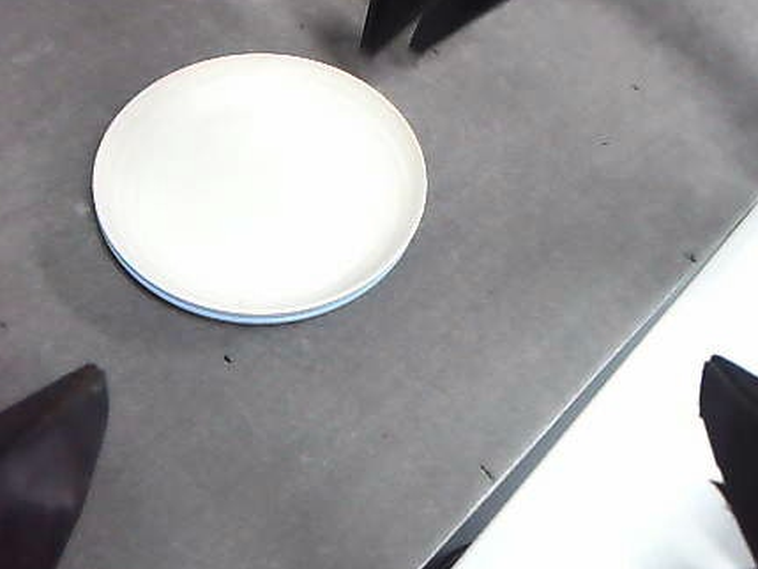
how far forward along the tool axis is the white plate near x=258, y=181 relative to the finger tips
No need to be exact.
38 cm
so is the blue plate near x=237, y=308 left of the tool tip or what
yes
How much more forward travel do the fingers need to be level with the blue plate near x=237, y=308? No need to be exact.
31 cm
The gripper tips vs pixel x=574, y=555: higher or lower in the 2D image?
higher
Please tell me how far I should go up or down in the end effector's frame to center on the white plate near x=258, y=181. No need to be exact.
down 10 cm
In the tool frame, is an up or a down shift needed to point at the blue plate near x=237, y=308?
down
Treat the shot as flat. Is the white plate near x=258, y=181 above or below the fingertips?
above
